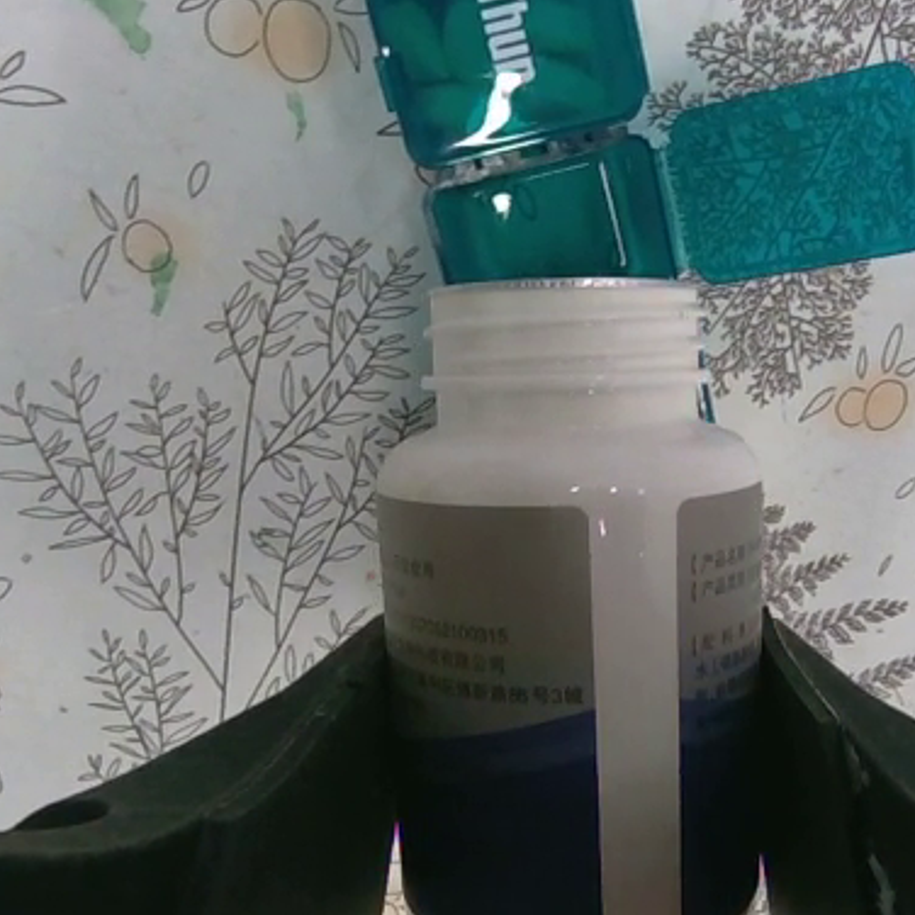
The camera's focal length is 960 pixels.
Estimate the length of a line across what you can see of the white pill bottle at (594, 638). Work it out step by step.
Physical span ~ 4.7 cm
Endpoints: (388, 638), (760, 638)
Span in the image = 760 - 388 = 372 px
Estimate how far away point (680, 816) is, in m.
0.11
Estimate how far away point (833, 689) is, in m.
0.11
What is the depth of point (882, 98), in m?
0.14
